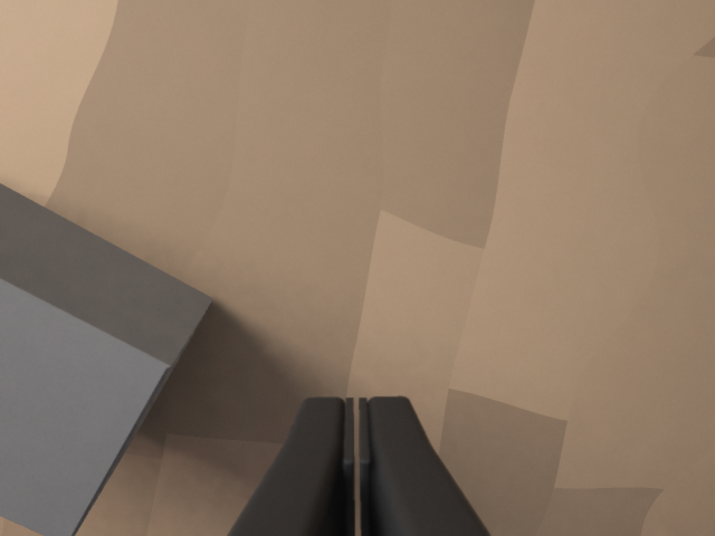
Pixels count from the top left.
shift to point the jaws at the block = left 6.7 cm, then up 0.8 cm
shift to point the jaws at the point at (520,270) = right 5.6 cm, then up 1.7 cm
shift to point the jaws at the point at (472,40) = right 3.6 cm, then up 9.1 cm
